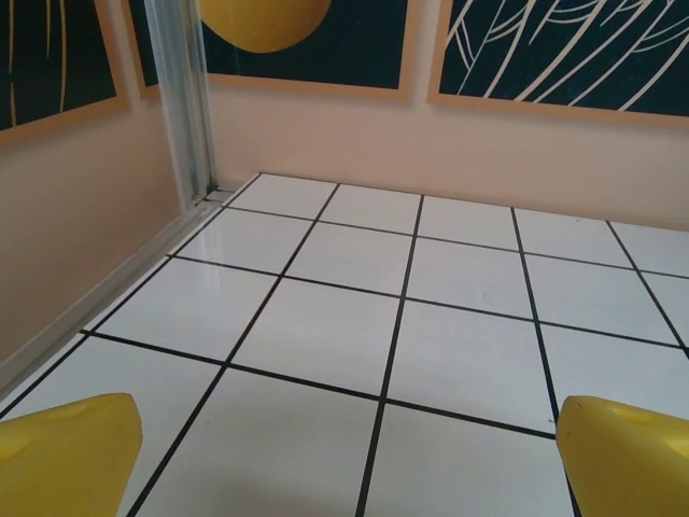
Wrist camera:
Q: Which is nearer to the camera, would you say: the metal post at (183, 97) or pixel (570, 447)?
A: Pixel (570, 447), I think.
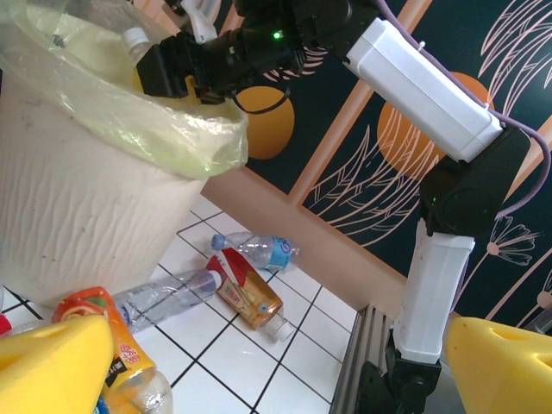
Q: Which is nearer to the camera, would you say: the orange-labelled bottle at (121, 346) or pixel (536, 386)?
A: Pixel (536, 386), I think.
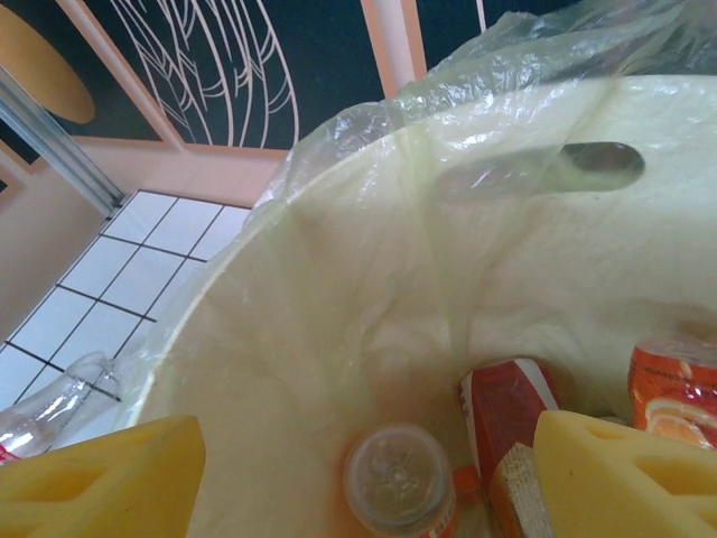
Q: Which is nearer to the camera, would you say: the bin at (370, 281) or pixel (85, 127)?
A: The bin at (370, 281), I think.
